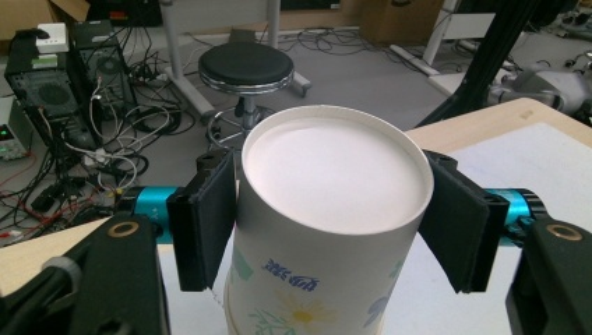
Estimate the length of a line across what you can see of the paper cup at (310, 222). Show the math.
Physical size ≈ 4.5 cm
Edge pixels: (237, 214), (413, 235)
Size in pixels = √((413 − 237)² + (235 − 214)²) = 177 px
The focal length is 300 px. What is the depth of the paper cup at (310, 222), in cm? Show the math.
Distance from the camera = focal length × physical size ÷ size in pixels = 300 × 4.5 ÷ 177 = 7.6 cm
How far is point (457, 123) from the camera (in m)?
0.475
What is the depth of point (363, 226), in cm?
6.7
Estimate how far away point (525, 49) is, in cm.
259.6
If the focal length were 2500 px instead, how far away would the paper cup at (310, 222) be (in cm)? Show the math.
Distance from the camera = focal length × physical size ÷ size in pixels = 2500 × 4.5 ÷ 177 = 63.6 cm
